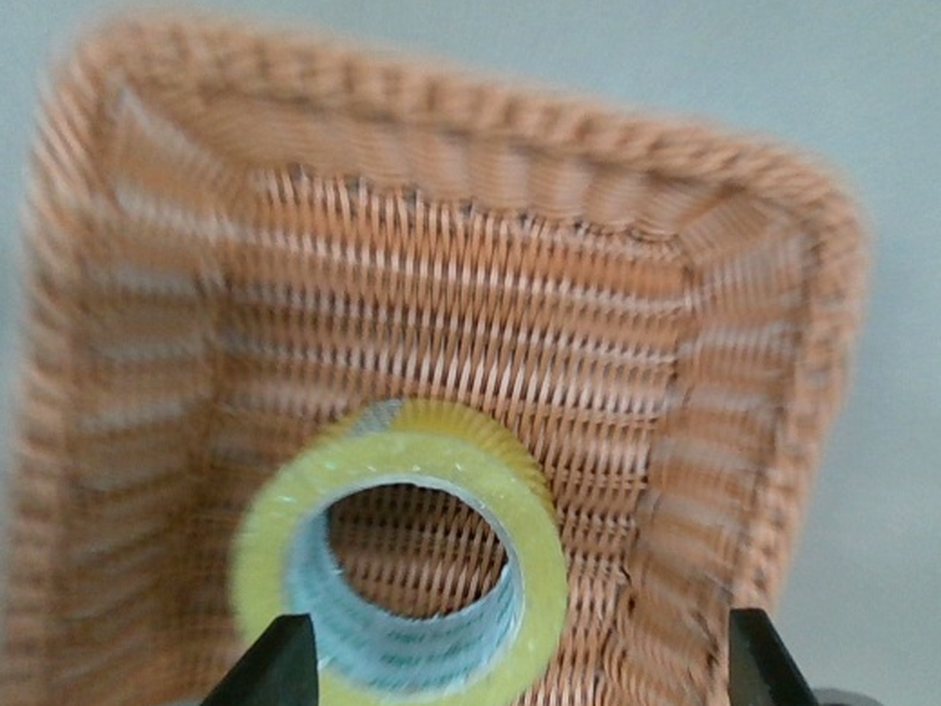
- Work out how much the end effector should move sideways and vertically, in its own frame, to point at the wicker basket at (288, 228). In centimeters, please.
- Move the gripper 8.6 centimeters left and 9.8 centimeters up.
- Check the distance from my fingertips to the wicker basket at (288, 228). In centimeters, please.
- That's about 16.0 centimeters.
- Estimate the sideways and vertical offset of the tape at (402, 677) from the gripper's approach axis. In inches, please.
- To center the tape at (402, 677) on the tool axis, the gripper moves 1.8 inches left and 2.2 inches down.
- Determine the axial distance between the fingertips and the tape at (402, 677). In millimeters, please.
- The tape at (402, 677) is 71 millimeters ahead.
